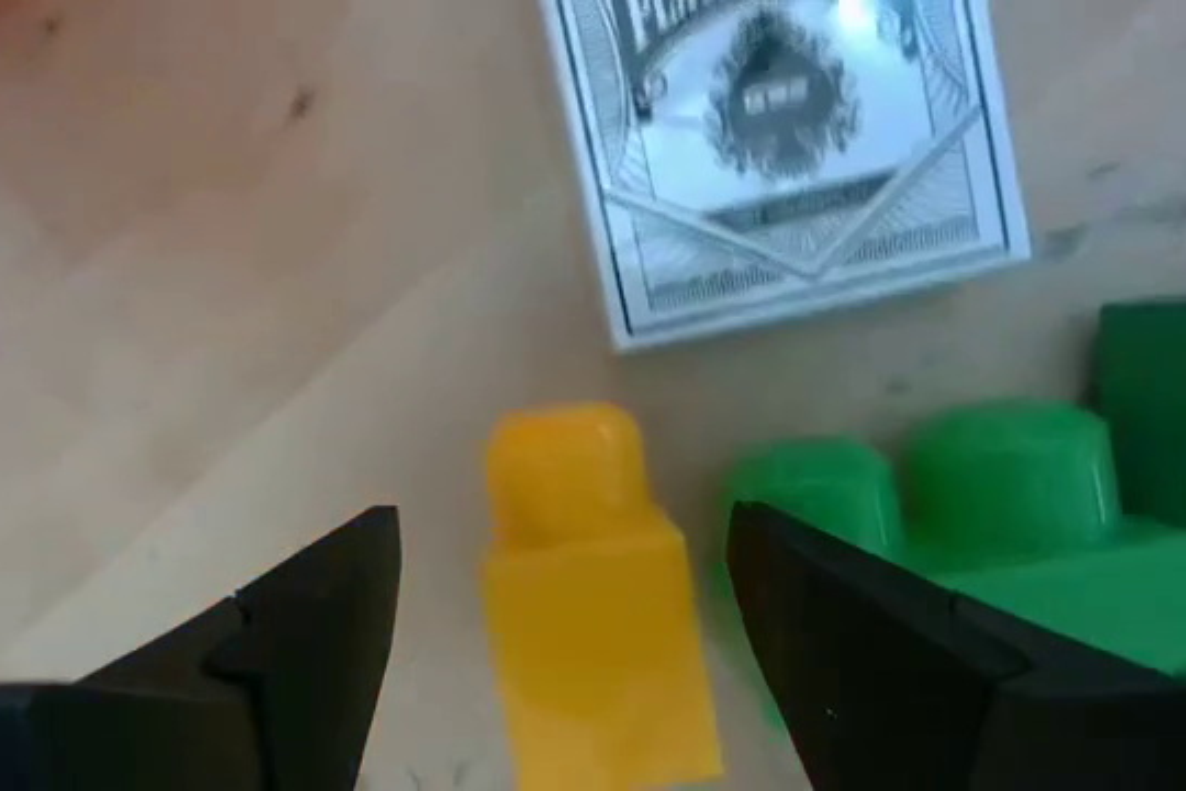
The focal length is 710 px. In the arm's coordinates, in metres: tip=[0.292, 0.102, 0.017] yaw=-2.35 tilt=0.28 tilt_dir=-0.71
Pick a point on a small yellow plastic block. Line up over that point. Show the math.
Small yellow plastic block: pixel (587, 594)
Going straight down, the gripper lands at: (558, 526)
Offset right in the image: about 0.003 m
Offset up in the image: about -0.009 m
Image right, in the arm's axes = (cos(yaw), sin(yaw)) = (cos(-2.35), sin(-2.35)) = (-0.703, -0.711)
Image up, in the arm's axes = (-sin(yaw), cos(yaw)) = (0.711, -0.703)
Move = offset right * image right + offset up * image up = 0.003 * (-0.703, -0.711) + (-0.009) * (0.711, -0.703) = (-0.009, 0.004) m
New position = tip + move = (0.292, 0.102) + (-0.009, 0.004) = (0.283, 0.106) m
Length of the move = sqrt((-0.009)^2 + 0.004^2) = 0.010 m
Already lined up (within 0.02 m)? 0.010 < 0.02, so yes
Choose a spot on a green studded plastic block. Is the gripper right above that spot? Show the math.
Green studded plastic block: pixel (974, 495)
Going straight down, the gripper lands at: (558, 526)
Offset right in the image: about 0.064 m
Offset up in the image: about 0.004 m
Image right, in the arm's axes = (cos(yaw), sin(yaw)) = (cos(-2.35), sin(-2.35)) = (-0.703, -0.711)
Image up, in the arm's axes = (-sin(yaw), cos(yaw)) = (0.711, -0.703)
Move = offset right * image right + offset up * image up = 0.064 * (-0.703, -0.711) + 0.004 * (0.711, -0.703) = (-0.042, -0.048) m
New position = tip + move = (0.292, 0.102) + (-0.042, -0.048) = (0.250, 0.054) m
Length of the move = sqrt((-0.042)^2 + (-0.048)^2) = 0.064 m
Lined up (within 0.02 m)? 0.064 >= 0.02, so no
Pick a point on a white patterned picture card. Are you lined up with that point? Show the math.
White patterned picture card: pixel (793, 150)
Going straight down, the gripper lands at: (558, 526)
Offset right in the image: about 0.036 m
Offset up in the image: about 0.057 m
Image right, in the arm's axes = (cos(yaw), sin(yaw)) = (cos(-2.35), sin(-2.35)) = (-0.703, -0.711)
Image up, in the arm's axes = (-sin(yaw), cos(yaw)) = (0.711, -0.703)
Move = offset right * image right + offset up * image up = 0.036 * (-0.703, -0.711) + 0.057 * (0.711, -0.703) = (0.015, -0.066) m
New position = tip + move = (0.292, 0.102) + (0.015, -0.066) = (0.307, 0.036) m
Length of the move = sqrt(0.015^2 + (-0.066)^2) = 0.068 m
Lined up (within 0.02 m)? 0.068 >= 0.02, so no
